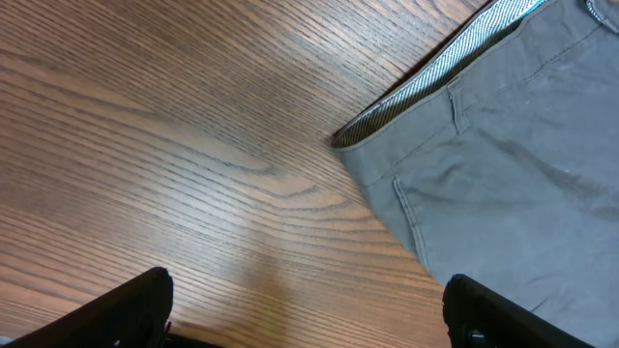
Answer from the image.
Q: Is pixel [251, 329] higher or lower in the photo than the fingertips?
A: lower
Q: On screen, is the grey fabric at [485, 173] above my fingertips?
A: yes
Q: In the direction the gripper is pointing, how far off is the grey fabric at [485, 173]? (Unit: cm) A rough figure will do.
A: 16 cm
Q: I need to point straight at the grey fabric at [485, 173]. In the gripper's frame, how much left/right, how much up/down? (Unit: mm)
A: 146 mm to the right, then 42 mm down
